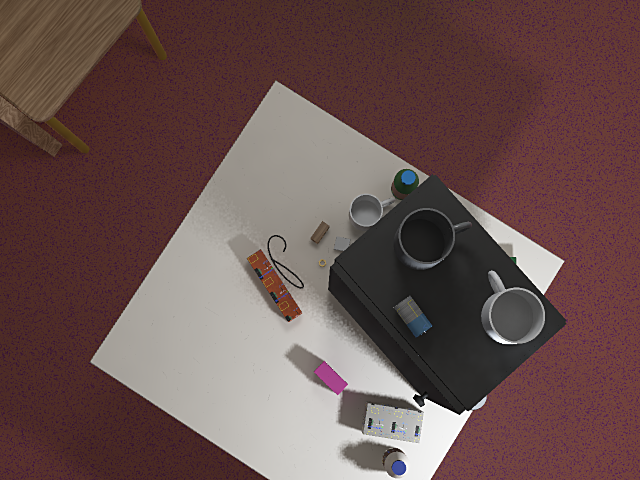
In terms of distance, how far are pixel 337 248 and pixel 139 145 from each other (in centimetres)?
104.8

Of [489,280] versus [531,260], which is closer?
[489,280]

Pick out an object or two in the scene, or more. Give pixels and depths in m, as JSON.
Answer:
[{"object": "mug", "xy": [512, 313], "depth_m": 1.569}, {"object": "box", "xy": [330, 378], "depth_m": 2.099}]

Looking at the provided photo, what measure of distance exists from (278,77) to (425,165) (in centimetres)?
53.6

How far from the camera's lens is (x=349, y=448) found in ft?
7.07

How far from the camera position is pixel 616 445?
2.88 m

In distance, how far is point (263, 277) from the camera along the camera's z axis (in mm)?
2155

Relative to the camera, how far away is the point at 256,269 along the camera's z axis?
7.077 feet

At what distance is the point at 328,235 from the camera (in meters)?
2.21

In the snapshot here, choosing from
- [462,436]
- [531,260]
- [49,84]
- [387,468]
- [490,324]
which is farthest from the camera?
[462,436]

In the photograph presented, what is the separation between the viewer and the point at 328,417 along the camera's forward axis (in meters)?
2.16

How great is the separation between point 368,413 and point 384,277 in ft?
1.96

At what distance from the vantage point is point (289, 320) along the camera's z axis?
2.14m

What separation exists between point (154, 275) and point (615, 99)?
1.61 m

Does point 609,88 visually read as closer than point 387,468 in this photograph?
No

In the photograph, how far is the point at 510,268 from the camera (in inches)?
62.25

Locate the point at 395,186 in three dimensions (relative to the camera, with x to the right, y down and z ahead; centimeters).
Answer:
(16.7, -11.8, 212.0)

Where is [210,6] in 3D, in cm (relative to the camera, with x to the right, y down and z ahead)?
(-34.6, -73.8, 303.8)
